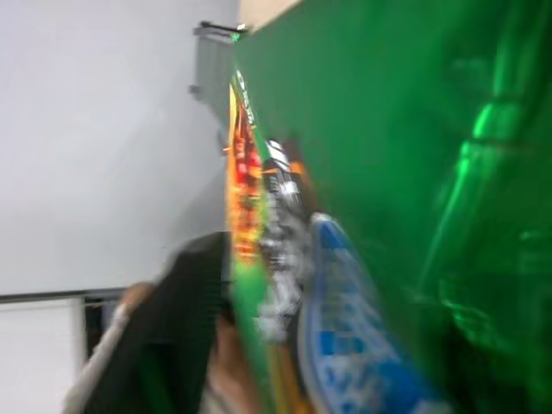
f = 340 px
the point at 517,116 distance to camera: 0.076 meters
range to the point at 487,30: 0.081 meters
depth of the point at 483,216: 0.078 meters
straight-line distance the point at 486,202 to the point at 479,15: 0.047 meters
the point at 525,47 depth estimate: 0.075 meters
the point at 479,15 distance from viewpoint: 0.082 meters
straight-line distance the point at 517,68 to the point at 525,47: 0.005 meters
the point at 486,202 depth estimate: 0.078 meters
